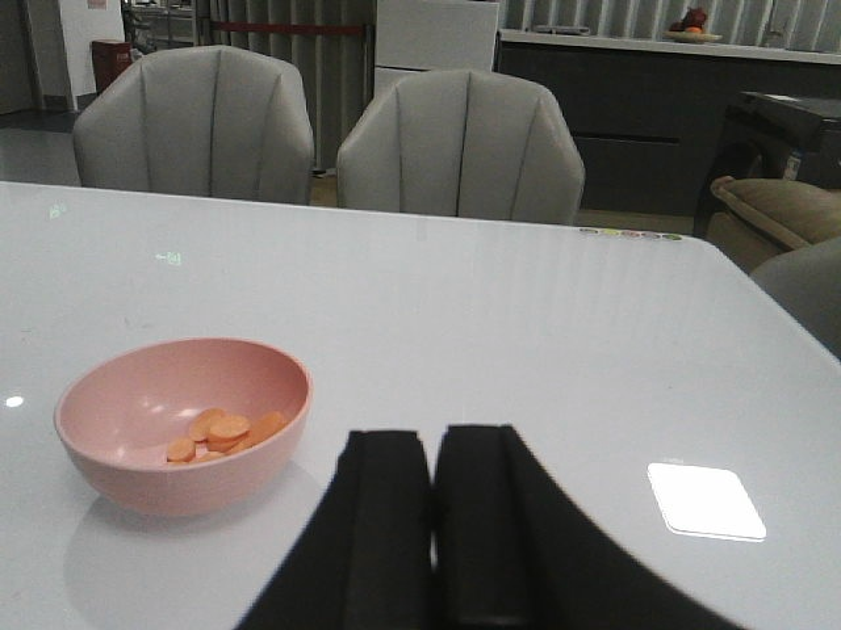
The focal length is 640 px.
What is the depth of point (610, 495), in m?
0.393
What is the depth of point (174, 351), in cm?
39.3
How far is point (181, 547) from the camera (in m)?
0.333
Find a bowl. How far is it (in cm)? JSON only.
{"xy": [136, 403], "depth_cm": 37.4}
